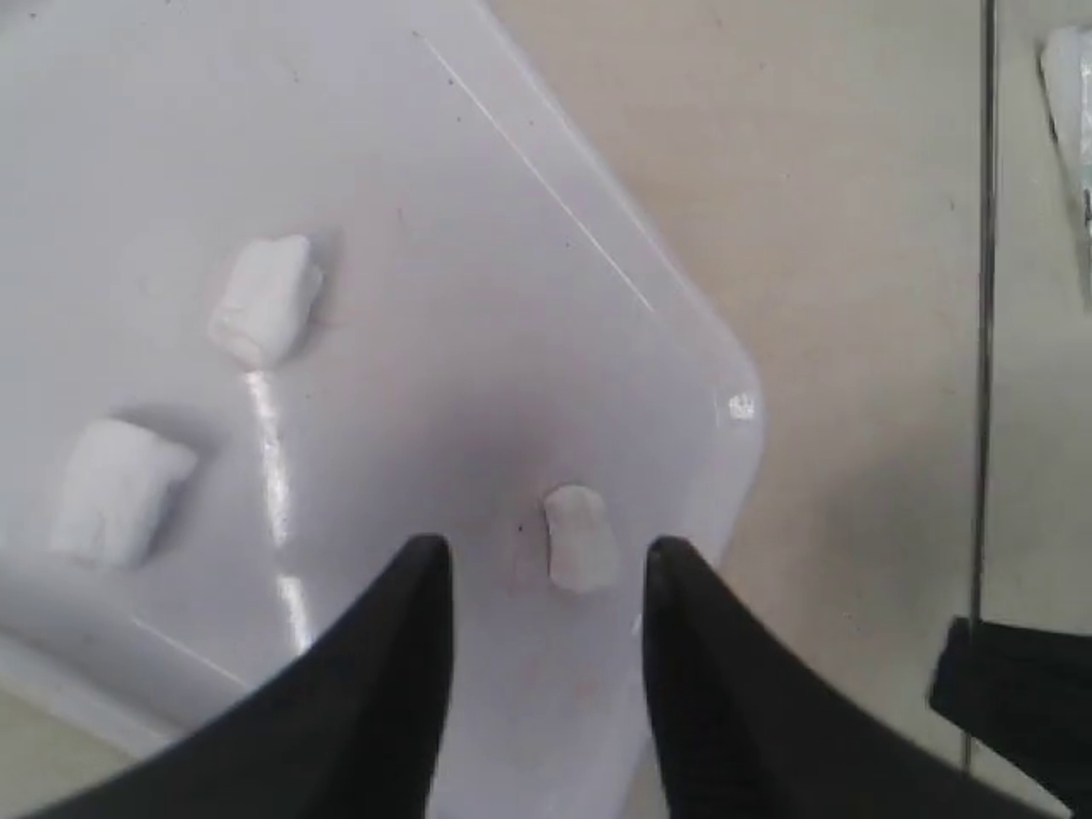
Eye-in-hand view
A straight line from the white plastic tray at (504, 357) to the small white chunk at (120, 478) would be 104 millimetres long.
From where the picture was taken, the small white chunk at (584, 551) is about 252 millimetres away.
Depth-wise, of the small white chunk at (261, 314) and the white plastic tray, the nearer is the small white chunk.
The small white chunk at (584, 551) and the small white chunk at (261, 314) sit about 119 millimetres from each other.
